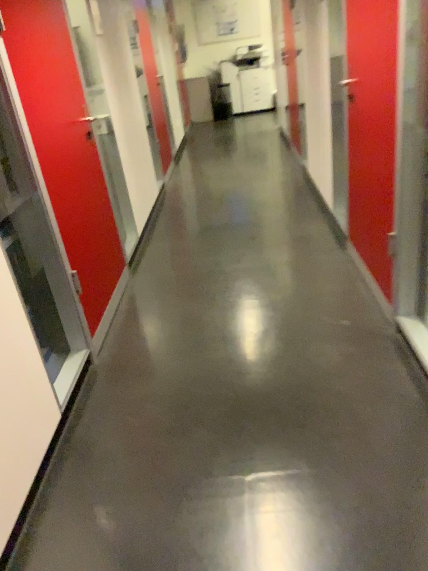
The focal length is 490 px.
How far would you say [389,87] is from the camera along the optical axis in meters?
2.10

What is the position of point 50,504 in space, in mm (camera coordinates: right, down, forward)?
(-572, 766, 1736)

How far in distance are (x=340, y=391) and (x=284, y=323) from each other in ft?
1.97

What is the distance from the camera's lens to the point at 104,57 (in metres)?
3.19

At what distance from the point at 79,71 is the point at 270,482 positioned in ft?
7.47

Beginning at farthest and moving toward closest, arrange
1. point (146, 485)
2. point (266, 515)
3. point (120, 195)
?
point (120, 195) > point (146, 485) > point (266, 515)

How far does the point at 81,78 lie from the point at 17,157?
93cm

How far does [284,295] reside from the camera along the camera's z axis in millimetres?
2843

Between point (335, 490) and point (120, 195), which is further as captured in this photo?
point (120, 195)

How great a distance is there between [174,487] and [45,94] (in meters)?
1.71

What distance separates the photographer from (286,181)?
4917 mm

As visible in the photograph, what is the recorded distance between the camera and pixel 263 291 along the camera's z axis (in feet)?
9.61

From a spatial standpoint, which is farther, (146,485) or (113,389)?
(113,389)

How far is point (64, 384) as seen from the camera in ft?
6.90

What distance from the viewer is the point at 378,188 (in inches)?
97.7

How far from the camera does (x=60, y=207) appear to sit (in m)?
2.19

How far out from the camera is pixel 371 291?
2.74 m

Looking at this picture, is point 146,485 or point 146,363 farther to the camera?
point 146,363

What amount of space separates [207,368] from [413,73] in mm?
1500

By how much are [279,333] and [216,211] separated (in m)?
2.07

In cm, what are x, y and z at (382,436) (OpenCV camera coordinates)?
(61, 55, 179)

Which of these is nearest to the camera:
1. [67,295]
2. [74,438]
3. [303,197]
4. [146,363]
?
[74,438]

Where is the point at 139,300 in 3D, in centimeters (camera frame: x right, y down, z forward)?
(-46, 9, 303)
